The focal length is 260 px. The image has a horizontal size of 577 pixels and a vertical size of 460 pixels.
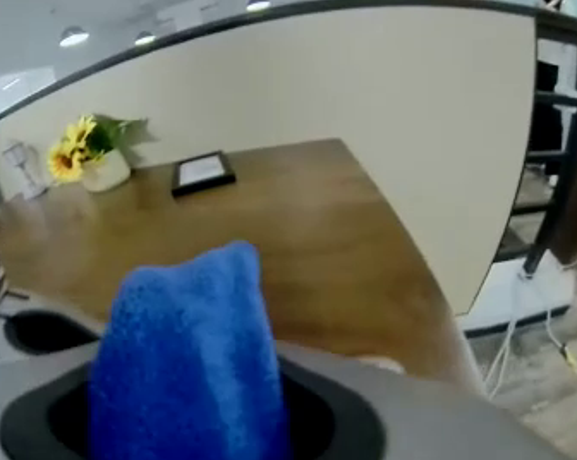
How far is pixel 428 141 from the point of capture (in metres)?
0.58

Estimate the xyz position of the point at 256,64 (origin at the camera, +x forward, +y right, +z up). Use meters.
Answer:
(0.465, -0.045, 0.331)

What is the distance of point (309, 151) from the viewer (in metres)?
0.51

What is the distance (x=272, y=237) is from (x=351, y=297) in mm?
113

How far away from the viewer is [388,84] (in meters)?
0.51

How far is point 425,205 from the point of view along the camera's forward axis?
0.67m

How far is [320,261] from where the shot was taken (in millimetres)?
268

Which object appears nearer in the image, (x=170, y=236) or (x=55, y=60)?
(x=170, y=236)

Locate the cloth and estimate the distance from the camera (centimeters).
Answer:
[184, 399], 6.4 centimeters

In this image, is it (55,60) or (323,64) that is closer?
(323,64)

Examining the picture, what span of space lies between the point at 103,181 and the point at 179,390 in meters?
0.56

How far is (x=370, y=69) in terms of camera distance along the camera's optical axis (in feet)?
1.60

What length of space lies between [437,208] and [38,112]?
1104 millimetres

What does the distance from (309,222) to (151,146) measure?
1.475 feet

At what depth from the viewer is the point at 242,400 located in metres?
0.07

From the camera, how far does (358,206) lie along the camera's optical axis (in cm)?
34.2

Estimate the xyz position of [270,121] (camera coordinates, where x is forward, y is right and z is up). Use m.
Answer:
(0.532, -0.030, 0.231)

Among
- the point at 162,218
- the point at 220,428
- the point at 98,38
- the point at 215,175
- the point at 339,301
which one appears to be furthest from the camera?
the point at 98,38
